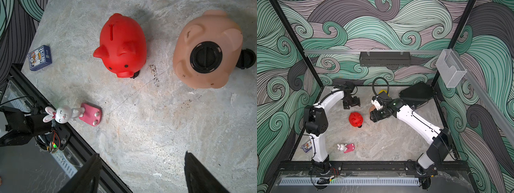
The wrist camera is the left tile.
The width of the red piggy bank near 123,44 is 11.0 cm.
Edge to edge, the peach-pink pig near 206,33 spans 9.6 cm.
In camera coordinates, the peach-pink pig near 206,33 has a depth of 17.3 cm.
